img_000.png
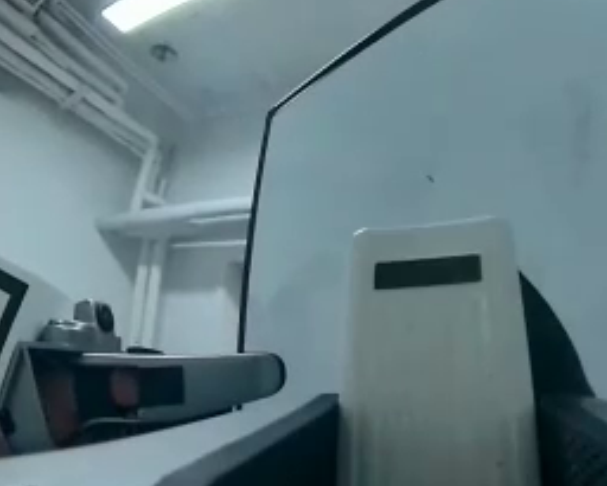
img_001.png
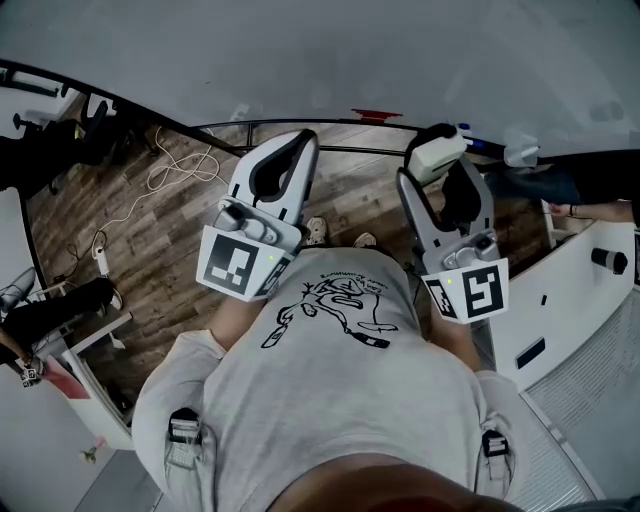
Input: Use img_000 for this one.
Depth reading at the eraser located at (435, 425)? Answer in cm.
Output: The eraser located at (435, 425) sits about 7.8 cm away.
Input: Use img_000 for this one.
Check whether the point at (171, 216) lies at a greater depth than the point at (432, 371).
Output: yes
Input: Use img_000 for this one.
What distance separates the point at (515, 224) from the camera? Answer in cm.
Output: The depth is 25.1 cm.
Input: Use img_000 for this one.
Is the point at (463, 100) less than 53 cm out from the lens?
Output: yes
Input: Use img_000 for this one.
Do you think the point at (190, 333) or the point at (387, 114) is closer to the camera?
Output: The point at (387, 114) is closest.
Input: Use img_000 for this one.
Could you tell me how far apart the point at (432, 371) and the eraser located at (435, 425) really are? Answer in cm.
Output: roughly 1.4 cm
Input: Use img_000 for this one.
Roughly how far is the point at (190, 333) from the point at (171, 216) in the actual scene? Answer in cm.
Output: roughly 85.8 cm
